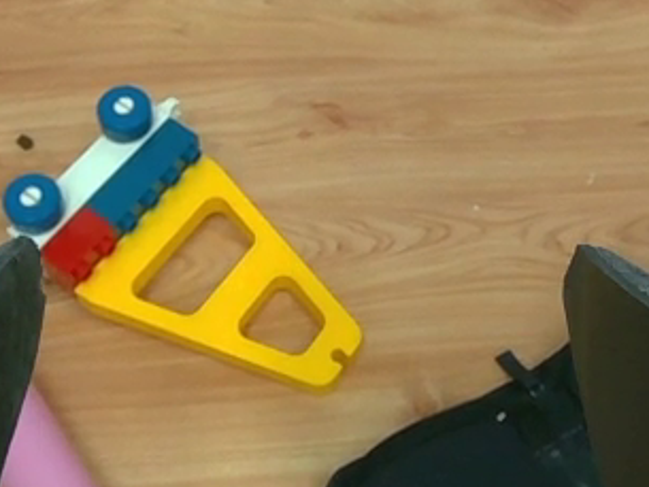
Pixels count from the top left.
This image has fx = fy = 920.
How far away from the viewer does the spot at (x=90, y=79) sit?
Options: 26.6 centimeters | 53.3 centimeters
53.3 centimeters
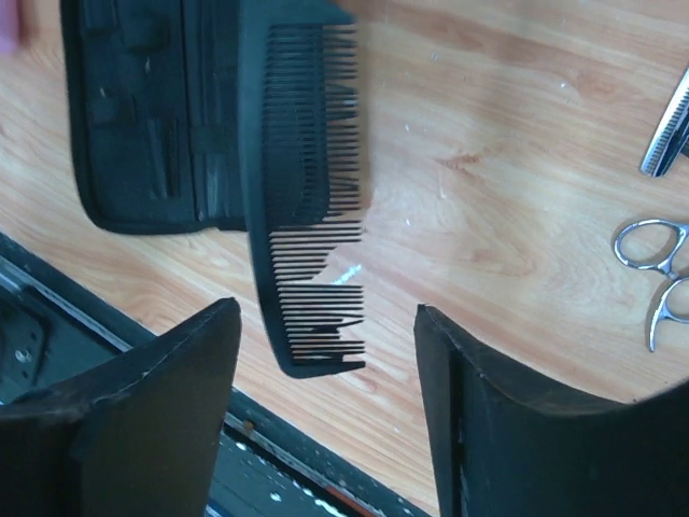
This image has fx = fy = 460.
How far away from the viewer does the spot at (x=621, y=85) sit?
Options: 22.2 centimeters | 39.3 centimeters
22.2 centimeters
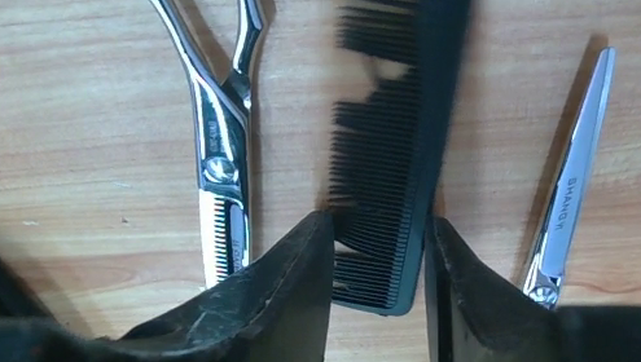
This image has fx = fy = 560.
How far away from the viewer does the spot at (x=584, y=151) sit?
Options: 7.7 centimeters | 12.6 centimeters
12.6 centimeters
